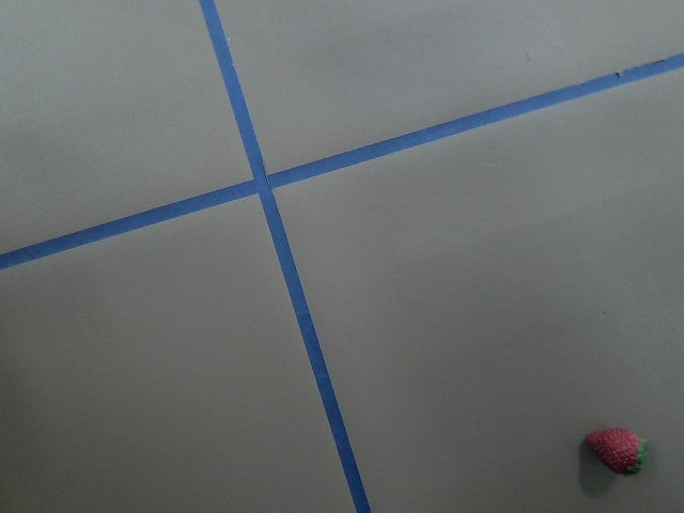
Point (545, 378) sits 35.6 centimetres from the camera.
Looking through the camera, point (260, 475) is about 34.8 centimetres away.
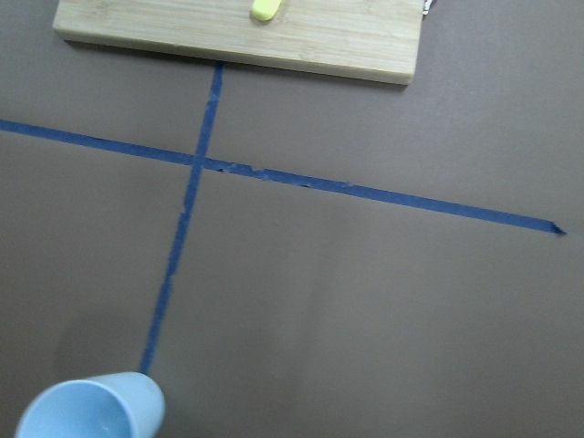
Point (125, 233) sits 36.7 centimetres from the camera.
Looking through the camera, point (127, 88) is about 38.8 centimetres away.
